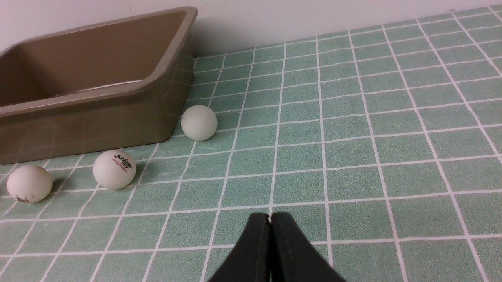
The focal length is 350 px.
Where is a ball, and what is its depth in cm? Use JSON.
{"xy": [199, 120], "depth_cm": 37.9}
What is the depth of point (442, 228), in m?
0.252
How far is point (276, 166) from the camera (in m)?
0.340
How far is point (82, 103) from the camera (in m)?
0.359
